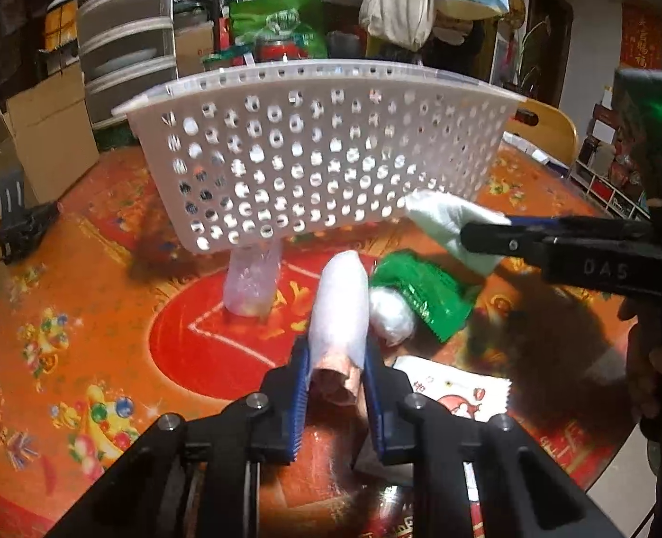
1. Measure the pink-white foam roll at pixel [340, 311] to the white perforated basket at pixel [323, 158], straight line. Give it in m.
0.094 metres or so.
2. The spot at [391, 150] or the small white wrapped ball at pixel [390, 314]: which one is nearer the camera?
the small white wrapped ball at pixel [390, 314]
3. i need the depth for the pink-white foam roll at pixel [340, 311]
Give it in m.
The depth is 0.125 metres.
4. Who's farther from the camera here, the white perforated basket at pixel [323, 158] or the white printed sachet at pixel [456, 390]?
Farther: the white perforated basket
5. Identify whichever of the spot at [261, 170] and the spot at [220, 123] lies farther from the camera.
The spot at [261, 170] is the more distant one.
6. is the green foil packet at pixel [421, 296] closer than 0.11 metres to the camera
No
